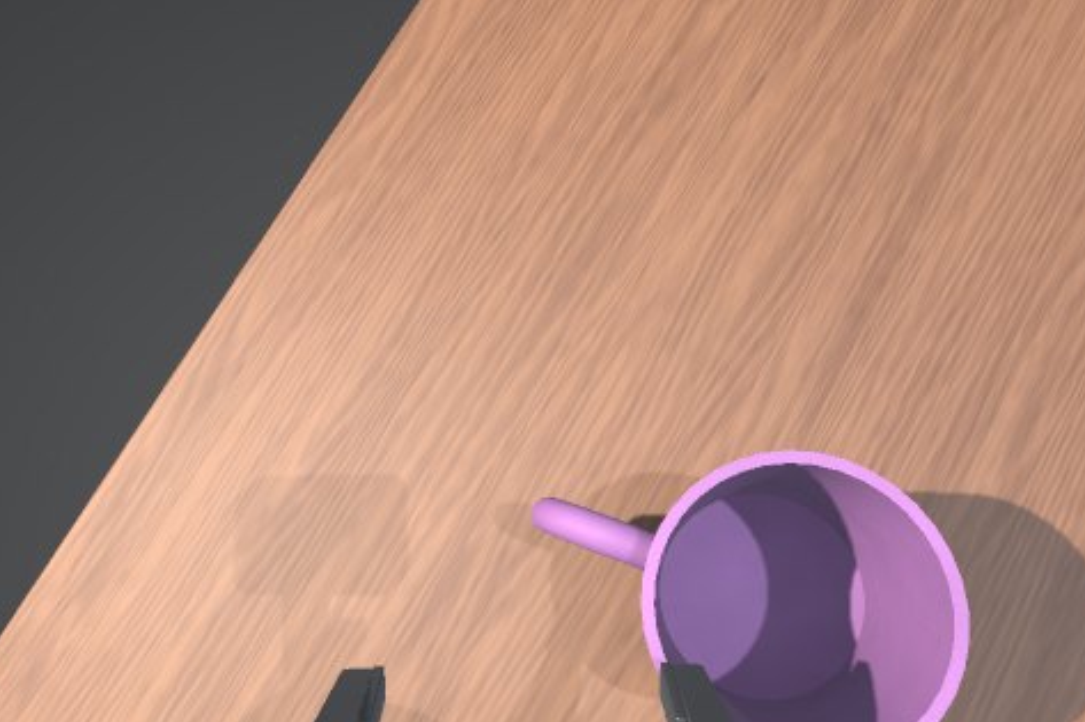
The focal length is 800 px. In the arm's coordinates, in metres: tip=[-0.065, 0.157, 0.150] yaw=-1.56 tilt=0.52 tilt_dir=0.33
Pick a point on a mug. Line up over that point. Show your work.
Mug: at (799, 606)
Where the gripper would land: (574, 639)
Gap right in the picture ≈ 0.074 m
Gap up in the picture ≈ 0.010 m
Picture right, in the arm's axes = (cos(yaw), sin(yaw)) = (cos(-1.56), sin(-1.56)) = (0.011, -1.000)
Picture up, in the arm's axes = (-sin(yaw), cos(yaw)) = (1.000, 0.011)
Move = gap right × picture right + gap up × picture up = 0.074 × (0.011, -1.000) + 0.010 × (1.000, 0.011) = (0.011, -0.074) m
Goal = tip + move = (-0.065, 0.157) + (0.011, -0.074) = (-0.054, 0.083) m
Distance to move = √(0.011² + (-0.074)²) = 0.075 m
Lined up before moving (within 0.02 m)? 0.075 ≥ 0.02, so no
